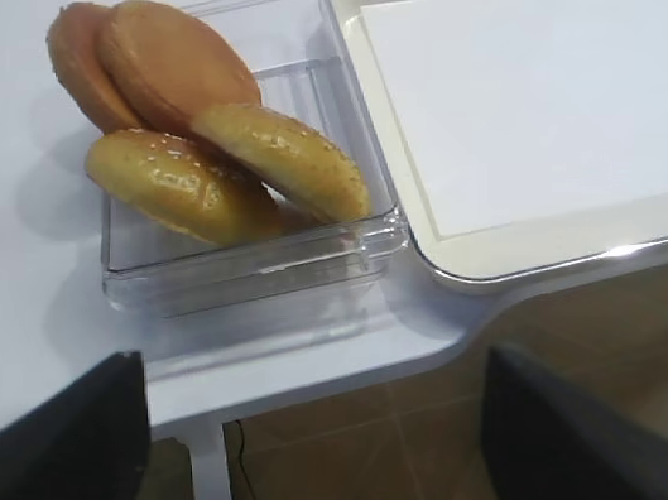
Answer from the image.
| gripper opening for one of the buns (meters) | 0.032 |
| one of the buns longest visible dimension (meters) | 0.082 |
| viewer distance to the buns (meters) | 0.252 |
